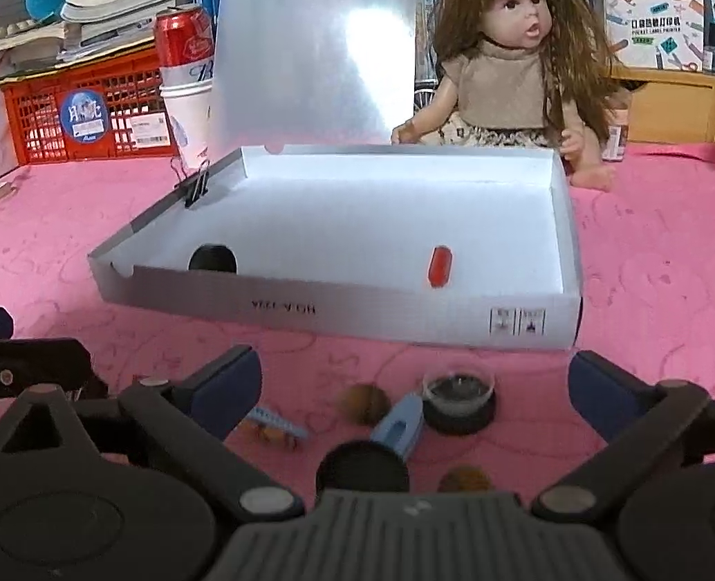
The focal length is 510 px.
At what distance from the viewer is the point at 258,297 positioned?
27.6cm

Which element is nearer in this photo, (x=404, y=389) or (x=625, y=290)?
(x=404, y=389)

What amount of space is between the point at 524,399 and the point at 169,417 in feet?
0.59

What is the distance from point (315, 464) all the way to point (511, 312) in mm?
114

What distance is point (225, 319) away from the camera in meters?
0.29

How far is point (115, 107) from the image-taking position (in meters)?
0.61

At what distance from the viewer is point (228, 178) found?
46.6 cm

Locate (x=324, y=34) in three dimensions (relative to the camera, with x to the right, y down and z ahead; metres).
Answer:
(-0.040, -0.265, 0.493)

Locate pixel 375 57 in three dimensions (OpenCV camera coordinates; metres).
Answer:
(0.014, -0.235, 0.486)

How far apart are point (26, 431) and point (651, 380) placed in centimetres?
24.6

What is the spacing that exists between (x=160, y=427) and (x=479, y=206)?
0.35 meters

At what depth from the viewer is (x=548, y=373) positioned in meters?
0.24

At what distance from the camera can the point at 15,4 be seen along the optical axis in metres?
0.63

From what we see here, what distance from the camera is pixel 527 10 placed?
38.1 cm

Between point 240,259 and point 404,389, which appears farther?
point 240,259

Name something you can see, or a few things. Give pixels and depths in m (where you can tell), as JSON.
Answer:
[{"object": "black cap", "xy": [364, 469], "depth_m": 0.182}, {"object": "shallow white box", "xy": [357, 310], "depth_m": 0.262}, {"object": "blue clip", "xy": [402, 428], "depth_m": 0.206}, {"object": "red capsule", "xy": [441, 265], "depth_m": 0.310}, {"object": "small clear-lidded pot", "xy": [460, 400]}, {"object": "brown nut", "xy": [365, 402], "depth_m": 0.215}]

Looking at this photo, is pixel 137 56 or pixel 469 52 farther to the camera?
pixel 137 56

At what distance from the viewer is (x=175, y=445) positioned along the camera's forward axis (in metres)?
0.07
